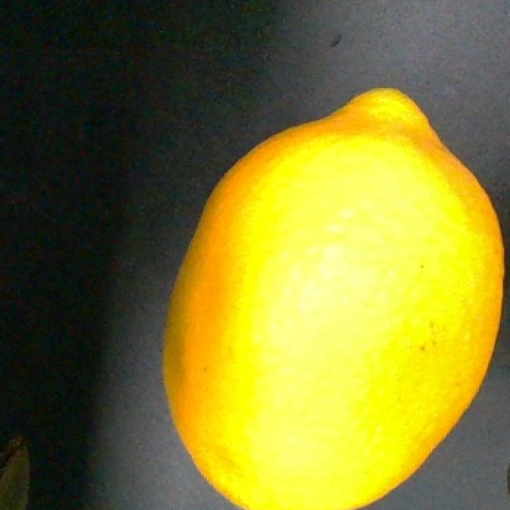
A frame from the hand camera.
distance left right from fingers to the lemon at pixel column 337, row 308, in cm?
Right by 1.1 cm
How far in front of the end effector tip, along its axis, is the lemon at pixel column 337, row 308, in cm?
0.6 cm
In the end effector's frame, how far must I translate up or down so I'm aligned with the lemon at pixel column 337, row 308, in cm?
Up by 2.6 cm
